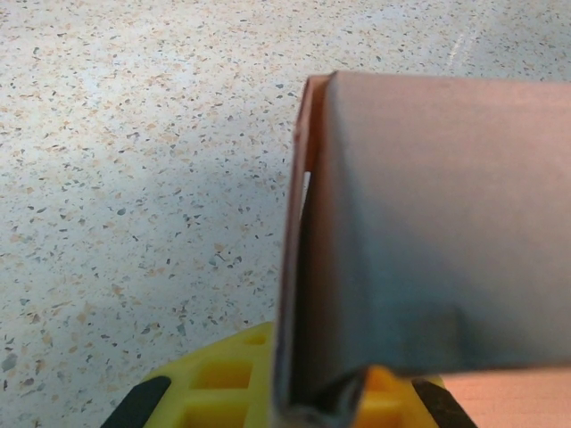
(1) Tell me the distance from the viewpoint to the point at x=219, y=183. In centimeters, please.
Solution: Roughly 15.7 centimeters.
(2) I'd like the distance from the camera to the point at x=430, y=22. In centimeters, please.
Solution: I'd say 25.1 centimeters.
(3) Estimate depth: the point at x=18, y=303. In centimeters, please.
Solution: Somewhere near 12.2 centimeters.
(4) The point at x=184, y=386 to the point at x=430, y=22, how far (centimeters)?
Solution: Just about 28.4 centimeters.
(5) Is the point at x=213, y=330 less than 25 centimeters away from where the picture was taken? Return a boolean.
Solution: True
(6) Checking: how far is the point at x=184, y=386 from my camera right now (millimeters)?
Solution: 60 millimeters from the camera.
